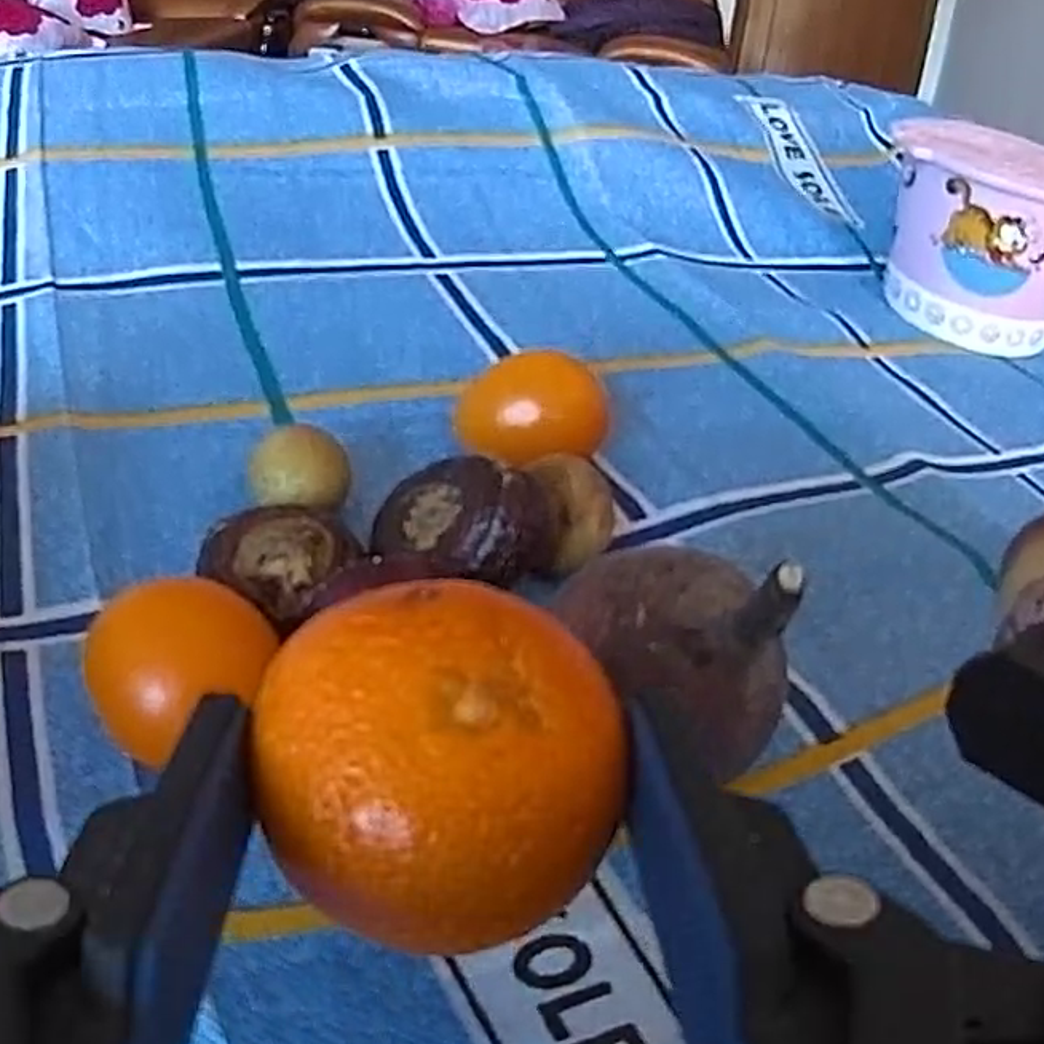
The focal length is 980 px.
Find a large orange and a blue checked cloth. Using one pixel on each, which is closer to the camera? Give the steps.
Large orange: pixel (433, 730), depth ≈ 10.2 cm
Blue checked cloth: pixel (69, 275), depth ≈ 31.9 cm
Comparison: 10.2 < 31.9
Answer: large orange
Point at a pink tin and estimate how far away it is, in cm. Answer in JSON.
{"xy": [992, 211], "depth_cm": 34.7}
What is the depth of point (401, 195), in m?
0.39
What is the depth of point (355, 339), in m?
0.31
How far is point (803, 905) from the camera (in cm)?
7.6
